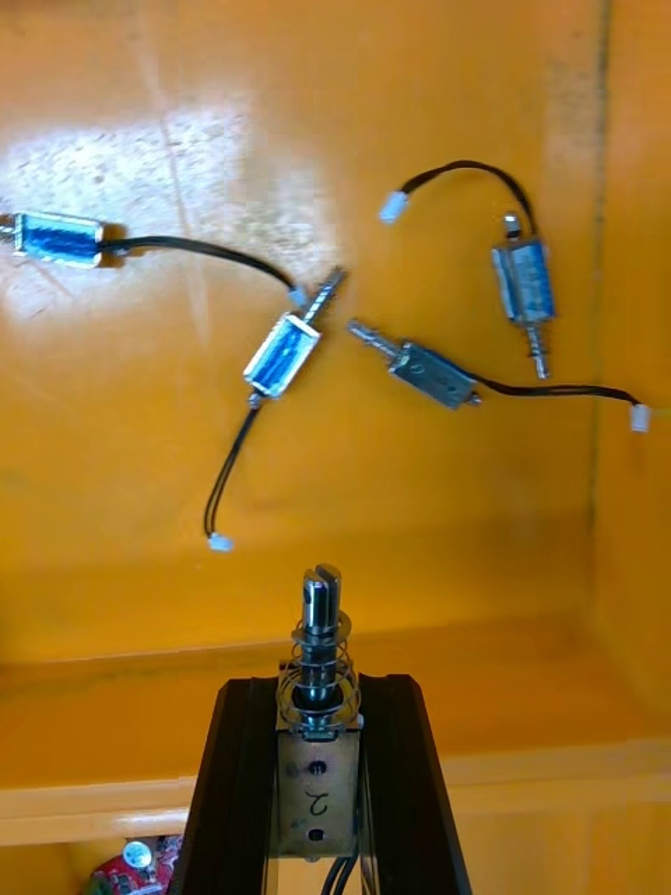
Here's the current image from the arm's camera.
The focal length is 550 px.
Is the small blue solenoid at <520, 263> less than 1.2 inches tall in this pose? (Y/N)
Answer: Y.
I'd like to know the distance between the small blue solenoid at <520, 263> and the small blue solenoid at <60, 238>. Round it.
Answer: About 6 inches.
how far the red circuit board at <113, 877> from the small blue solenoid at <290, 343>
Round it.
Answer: About 13 inches.
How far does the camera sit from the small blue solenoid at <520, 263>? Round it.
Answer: About 7 inches.
